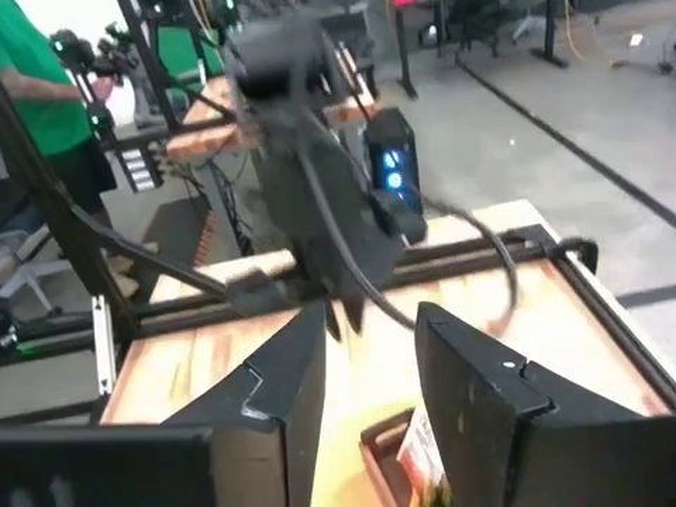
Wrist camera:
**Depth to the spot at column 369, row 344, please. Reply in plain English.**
0.69 m, roughly.

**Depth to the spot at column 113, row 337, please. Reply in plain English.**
0.77 m, roughly.

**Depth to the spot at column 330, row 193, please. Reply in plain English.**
0.30 m, roughly.

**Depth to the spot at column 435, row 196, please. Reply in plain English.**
2.72 m, roughly.

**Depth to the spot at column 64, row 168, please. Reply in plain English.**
1.85 m, roughly.

